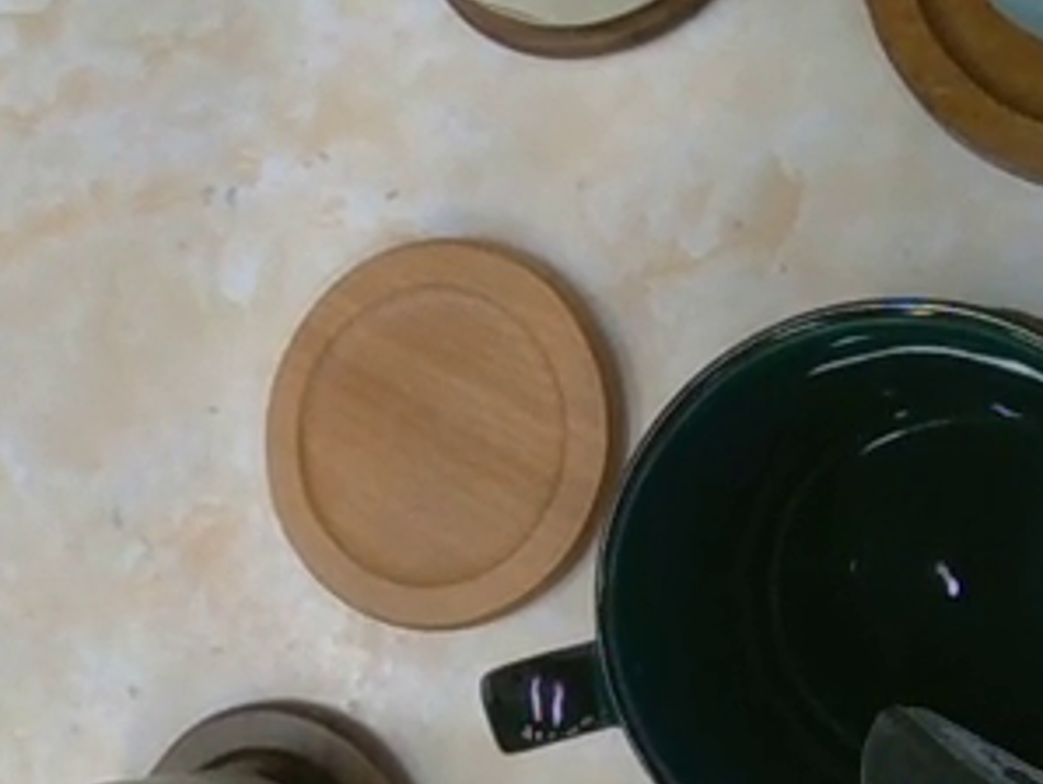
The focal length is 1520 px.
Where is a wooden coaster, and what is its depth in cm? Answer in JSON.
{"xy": [435, 404], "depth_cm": 35.1}
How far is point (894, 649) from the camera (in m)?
0.297
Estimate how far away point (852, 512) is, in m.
0.300
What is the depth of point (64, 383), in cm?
40.8
